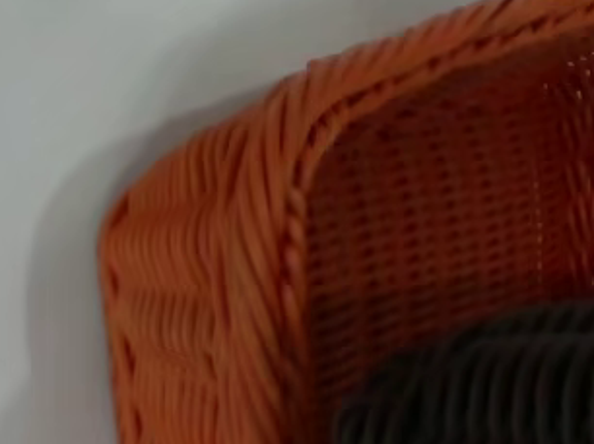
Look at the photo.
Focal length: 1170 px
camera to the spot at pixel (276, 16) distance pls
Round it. 14 in.
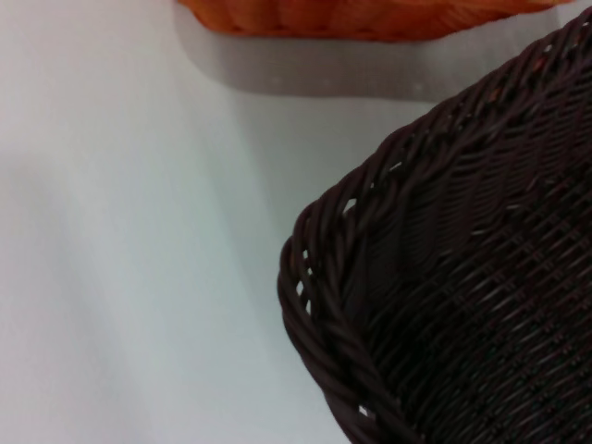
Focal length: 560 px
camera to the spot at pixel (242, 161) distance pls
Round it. 10 in.
